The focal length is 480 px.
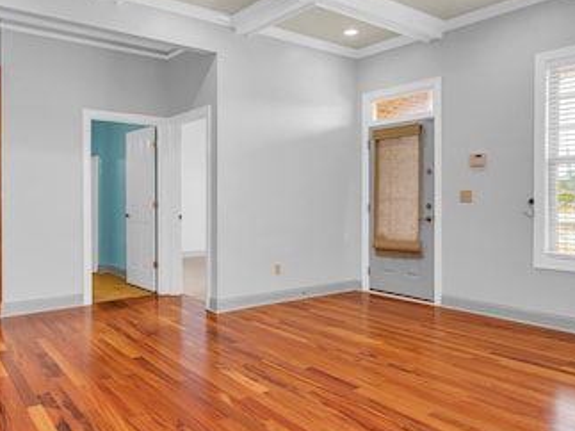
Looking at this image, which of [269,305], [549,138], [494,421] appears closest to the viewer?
[494,421]

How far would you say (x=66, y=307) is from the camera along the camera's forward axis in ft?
16.5

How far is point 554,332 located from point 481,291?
0.77 m

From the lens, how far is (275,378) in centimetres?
323

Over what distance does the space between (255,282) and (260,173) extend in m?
1.20

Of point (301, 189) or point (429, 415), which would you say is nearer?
point (429, 415)

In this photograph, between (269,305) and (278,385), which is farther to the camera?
(269,305)

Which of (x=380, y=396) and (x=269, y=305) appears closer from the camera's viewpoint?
(x=380, y=396)

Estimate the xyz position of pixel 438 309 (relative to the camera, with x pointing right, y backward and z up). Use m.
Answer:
(1.59, -5.23, -0.98)

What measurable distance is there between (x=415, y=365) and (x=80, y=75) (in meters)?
4.34

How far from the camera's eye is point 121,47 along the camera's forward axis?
5302 mm

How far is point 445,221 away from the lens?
5254 millimetres

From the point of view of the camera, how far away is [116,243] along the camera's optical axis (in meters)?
7.23

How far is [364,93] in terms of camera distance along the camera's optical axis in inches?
241

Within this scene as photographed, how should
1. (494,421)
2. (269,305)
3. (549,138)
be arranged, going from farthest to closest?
(269,305) → (549,138) → (494,421)

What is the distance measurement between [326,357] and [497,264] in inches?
86.4

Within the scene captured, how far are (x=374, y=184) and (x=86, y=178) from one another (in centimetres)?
338

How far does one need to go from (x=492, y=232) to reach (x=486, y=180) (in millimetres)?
516

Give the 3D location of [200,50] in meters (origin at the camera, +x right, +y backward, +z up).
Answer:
(-0.91, -4.92, 1.70)

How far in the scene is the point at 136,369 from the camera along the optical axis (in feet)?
10.9

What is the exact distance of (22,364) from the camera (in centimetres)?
338

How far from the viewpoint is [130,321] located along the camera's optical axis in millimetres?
4600

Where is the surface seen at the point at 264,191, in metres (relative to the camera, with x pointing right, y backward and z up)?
(-0.27, -5.39, 0.27)
